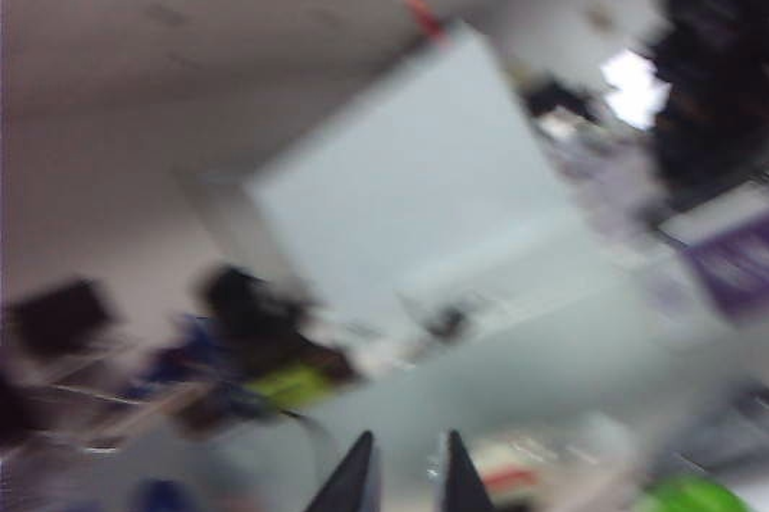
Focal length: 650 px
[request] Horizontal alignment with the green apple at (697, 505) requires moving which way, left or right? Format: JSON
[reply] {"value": "right"}
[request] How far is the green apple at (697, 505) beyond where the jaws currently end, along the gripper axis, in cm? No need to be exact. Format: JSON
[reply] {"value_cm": 19}
